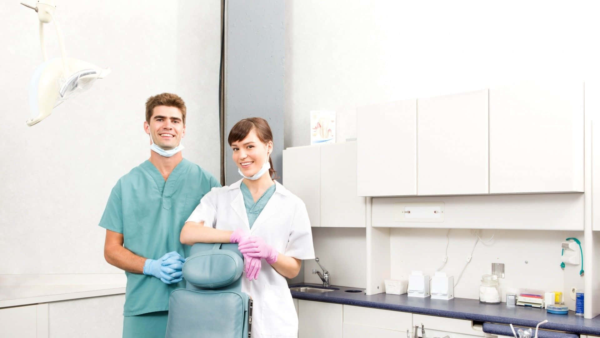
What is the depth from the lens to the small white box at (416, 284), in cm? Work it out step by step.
Edge pixels: (418, 270), (418, 297)
Physical size across the view ~ 18.4 cm
Size in pixels = 297 - 270 = 27 px
Focal length ~ 500 px
Depth = focal length * physical size / size in pixels = 500 * 18.4 / 27 = 340.7 cm
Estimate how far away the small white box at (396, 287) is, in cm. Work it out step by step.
Edge pixels: (384, 287), (407, 287)
Physical size across the view ~ 16.2 cm
Size in pixels = 407 - 384 = 23 px
Depth = focal length * physical size / size in pixels = 500 * 16.2 / 23 = 352.2 cm
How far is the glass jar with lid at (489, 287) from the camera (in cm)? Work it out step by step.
Edge pixels: (489, 274), (489, 303)
Physical size across the view ~ 18.5 cm
Size in pixels = 303 - 274 = 29 px
Depth = focal length * physical size / size in pixels = 500 * 18.5 / 29 = 319.0 cm
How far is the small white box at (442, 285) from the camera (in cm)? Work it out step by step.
Edge pixels: (442, 272), (442, 299)
Physical size across the view ~ 18.6 cm
Size in pixels = 299 - 272 = 27 px
Depth = focal length * physical size / size in pixels = 500 * 18.6 / 27 = 344.4 cm
